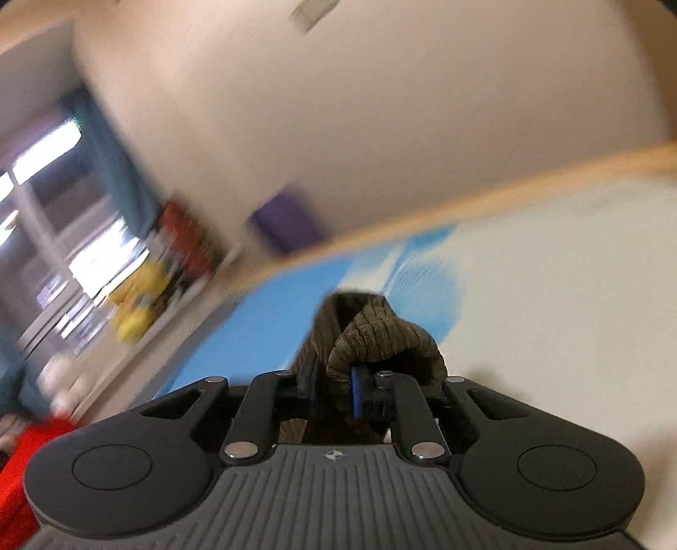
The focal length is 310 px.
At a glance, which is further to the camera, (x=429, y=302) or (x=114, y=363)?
(x=114, y=363)

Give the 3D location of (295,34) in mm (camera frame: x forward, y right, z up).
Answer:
(782, -130, 795)

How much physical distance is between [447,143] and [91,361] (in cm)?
162.2

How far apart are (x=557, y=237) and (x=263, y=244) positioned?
1074mm

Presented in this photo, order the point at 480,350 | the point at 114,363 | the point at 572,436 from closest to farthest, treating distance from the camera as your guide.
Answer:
the point at 572,436, the point at 480,350, the point at 114,363

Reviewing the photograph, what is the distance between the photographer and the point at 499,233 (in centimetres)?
42.2

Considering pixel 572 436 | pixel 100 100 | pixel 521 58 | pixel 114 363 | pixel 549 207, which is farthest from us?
pixel 100 100

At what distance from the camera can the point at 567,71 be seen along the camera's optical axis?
46.8 centimetres

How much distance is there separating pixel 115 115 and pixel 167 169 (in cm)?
52.1

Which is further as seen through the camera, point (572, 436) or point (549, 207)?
point (549, 207)

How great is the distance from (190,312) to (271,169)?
0.684m

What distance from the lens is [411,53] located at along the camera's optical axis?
67.3 cm

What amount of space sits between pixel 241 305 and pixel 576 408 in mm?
963

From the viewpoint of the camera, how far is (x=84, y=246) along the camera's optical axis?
5.212ft

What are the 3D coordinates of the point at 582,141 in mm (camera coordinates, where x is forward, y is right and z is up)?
(561, 627, 359)

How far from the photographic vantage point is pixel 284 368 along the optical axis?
0.524 metres

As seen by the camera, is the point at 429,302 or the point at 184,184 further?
the point at 184,184

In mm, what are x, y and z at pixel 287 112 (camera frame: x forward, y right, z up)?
(1014, -173, 612)

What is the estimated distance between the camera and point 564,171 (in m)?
0.363

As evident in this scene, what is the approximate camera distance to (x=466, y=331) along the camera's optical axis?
1.095ft

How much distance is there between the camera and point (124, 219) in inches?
60.80

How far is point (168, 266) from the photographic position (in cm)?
127.9

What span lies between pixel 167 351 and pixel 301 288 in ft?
2.367
